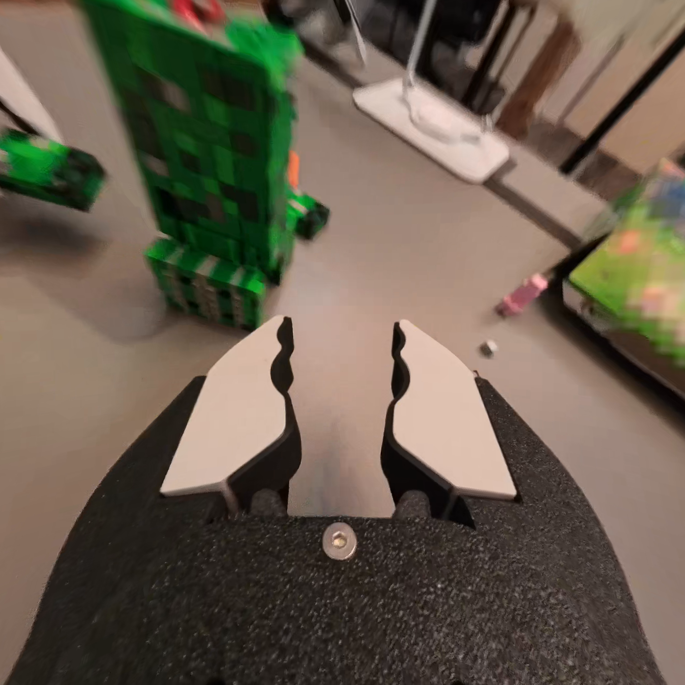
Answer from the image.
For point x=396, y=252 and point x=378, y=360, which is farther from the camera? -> point x=396, y=252
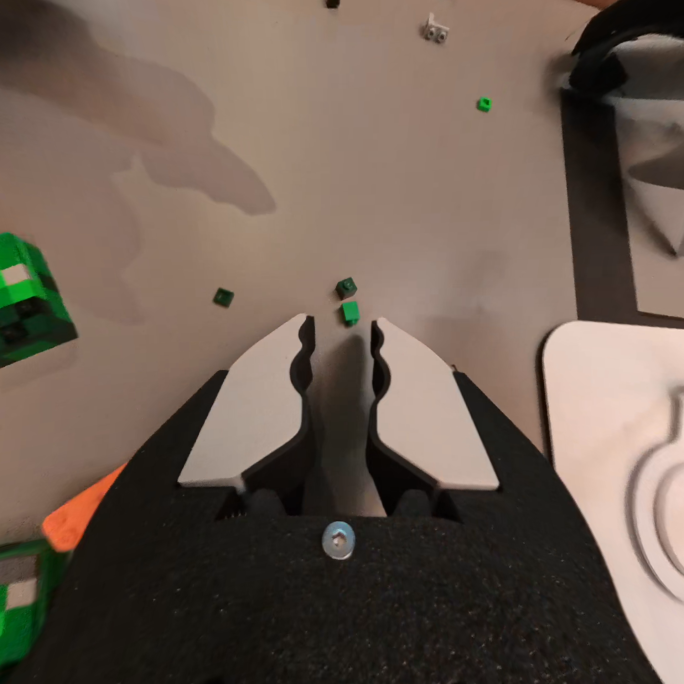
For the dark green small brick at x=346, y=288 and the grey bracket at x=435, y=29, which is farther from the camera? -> the grey bracket
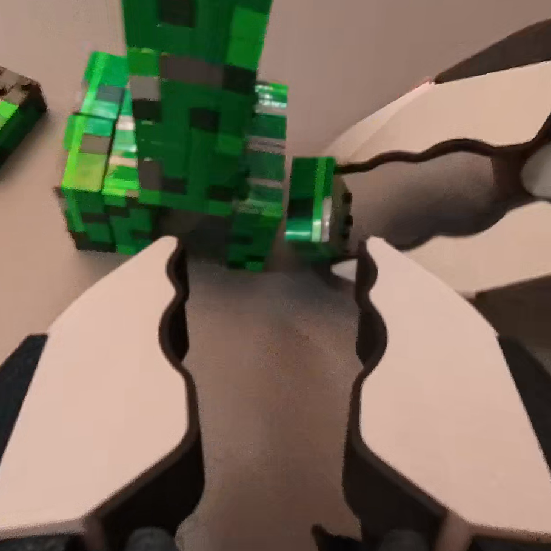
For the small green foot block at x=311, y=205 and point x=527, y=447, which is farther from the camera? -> the small green foot block at x=311, y=205
